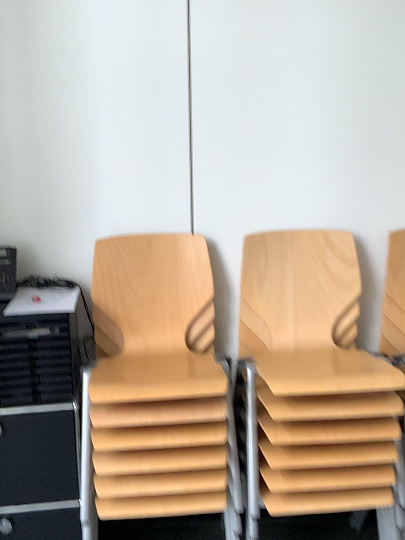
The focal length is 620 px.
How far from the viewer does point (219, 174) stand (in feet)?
7.30

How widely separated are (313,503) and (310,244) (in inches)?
34.5

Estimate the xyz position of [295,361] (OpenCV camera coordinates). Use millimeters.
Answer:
(315, 308, 2105)

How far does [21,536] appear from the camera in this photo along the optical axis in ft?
6.72

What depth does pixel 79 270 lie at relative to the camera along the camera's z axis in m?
2.27

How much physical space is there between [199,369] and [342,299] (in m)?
0.58

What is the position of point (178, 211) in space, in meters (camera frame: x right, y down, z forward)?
(-0.09, -0.21, 2.25)

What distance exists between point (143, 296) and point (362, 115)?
1000 millimetres

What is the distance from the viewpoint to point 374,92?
2.19m

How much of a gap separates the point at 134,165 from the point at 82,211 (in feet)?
0.83

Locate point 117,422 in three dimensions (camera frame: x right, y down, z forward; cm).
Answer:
(-25, 45, 183)

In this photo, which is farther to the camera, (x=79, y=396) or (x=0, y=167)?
(x=0, y=167)

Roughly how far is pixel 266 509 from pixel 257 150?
121 cm

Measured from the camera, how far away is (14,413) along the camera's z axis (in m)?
1.93

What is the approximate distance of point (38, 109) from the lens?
2.15 metres

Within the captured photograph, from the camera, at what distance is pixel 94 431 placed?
1842 mm

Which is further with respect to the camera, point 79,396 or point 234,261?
point 234,261

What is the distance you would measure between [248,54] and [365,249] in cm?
82

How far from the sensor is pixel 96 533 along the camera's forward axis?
7.94 feet

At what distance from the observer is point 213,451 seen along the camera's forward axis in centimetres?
188
